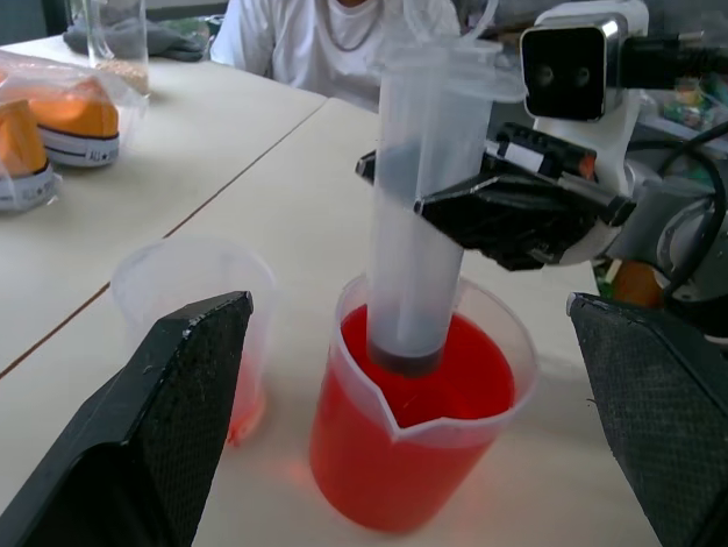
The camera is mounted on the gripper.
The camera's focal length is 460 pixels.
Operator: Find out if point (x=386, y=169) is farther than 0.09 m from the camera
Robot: Yep
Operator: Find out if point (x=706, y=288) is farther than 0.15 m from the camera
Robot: Yep
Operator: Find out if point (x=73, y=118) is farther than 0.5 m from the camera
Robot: Nope
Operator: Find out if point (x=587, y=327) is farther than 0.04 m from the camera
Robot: Yep
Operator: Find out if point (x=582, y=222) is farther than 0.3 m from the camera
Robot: Nope
